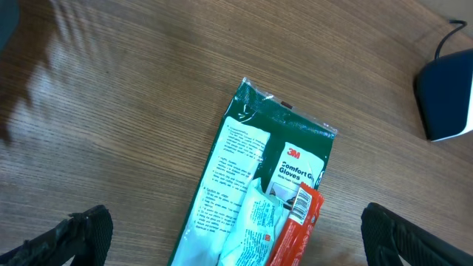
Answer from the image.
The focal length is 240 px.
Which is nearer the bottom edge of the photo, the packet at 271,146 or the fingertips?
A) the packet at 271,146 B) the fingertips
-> B)
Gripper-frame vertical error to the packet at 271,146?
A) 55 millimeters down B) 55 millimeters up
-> A)
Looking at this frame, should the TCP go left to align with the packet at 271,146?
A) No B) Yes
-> A)
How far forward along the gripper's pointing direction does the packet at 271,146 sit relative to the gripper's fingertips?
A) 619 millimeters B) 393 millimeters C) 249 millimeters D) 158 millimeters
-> D)
